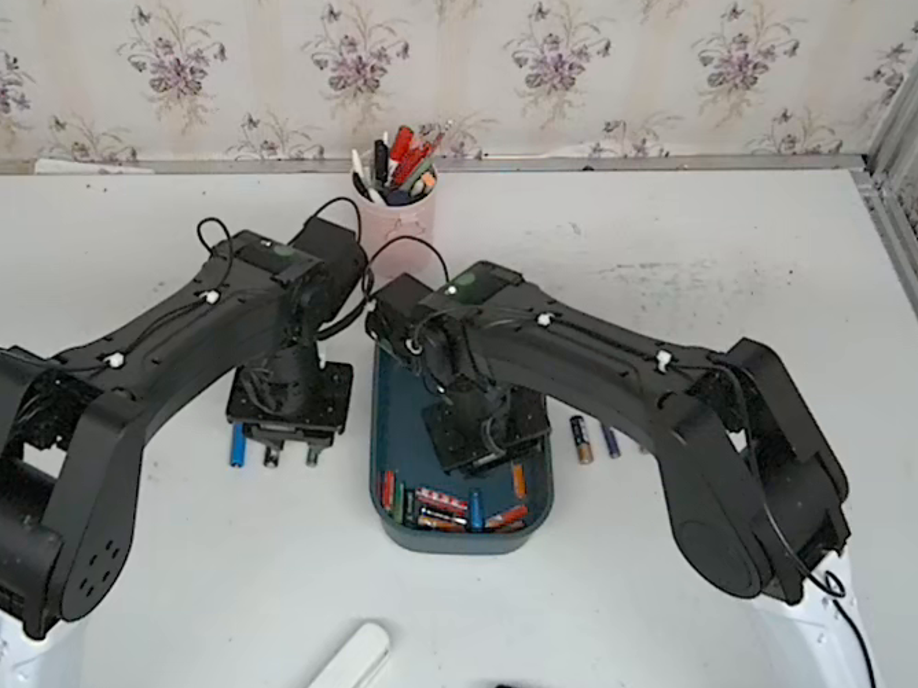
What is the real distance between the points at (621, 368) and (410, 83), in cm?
64.0
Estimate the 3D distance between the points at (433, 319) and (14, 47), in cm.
66.6
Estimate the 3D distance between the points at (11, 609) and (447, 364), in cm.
34.1
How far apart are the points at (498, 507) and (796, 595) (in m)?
0.372
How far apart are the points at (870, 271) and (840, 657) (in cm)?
65.5
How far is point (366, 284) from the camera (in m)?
0.835
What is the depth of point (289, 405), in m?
0.821
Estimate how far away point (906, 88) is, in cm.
119.1
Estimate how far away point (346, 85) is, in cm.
119.0
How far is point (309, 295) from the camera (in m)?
0.710
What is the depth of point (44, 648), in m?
0.549
